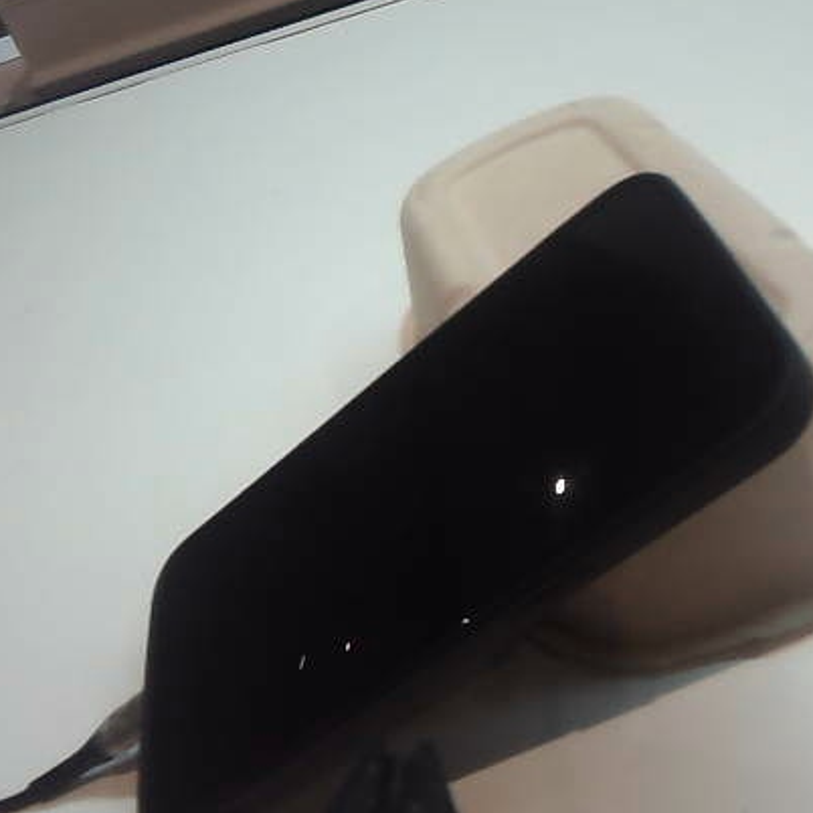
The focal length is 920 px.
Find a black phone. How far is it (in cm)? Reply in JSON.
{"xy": [619, 377], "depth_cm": 17.2}
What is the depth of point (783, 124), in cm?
33.8
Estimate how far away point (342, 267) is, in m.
0.368
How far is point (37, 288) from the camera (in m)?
0.448
